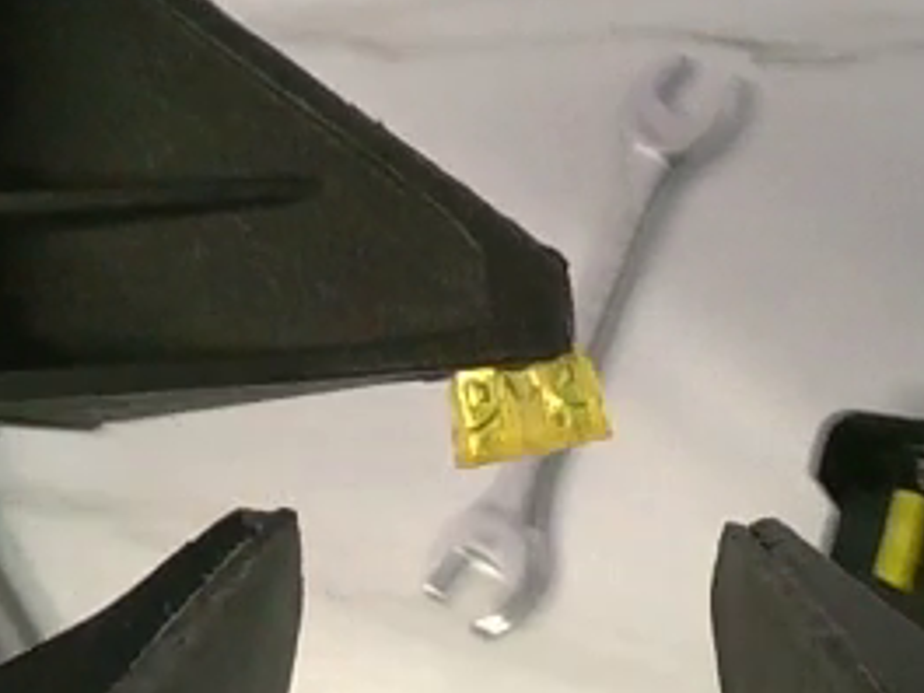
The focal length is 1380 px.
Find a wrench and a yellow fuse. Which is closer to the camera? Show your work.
Wrench: at (680, 124), depth ≈ 38.8 cm
Yellow fuse: at (540, 407), depth ≈ 16.4 cm
Depths: 16.4 < 38.8
Closer: yellow fuse
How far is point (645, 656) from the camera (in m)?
0.335
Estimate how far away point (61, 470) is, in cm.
46.1
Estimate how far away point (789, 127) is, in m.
0.376
